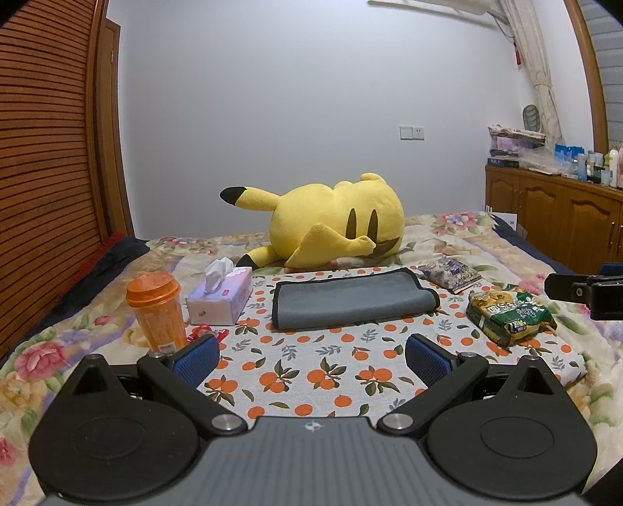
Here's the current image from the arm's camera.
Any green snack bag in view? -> Yes.
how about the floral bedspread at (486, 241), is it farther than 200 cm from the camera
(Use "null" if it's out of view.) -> No.
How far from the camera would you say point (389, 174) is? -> ~182.4 cm.
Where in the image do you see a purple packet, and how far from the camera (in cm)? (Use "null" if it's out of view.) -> (449, 274), 59.8 cm
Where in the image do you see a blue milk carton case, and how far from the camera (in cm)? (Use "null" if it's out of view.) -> null
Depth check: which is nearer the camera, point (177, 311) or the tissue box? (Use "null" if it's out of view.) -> Point (177, 311).
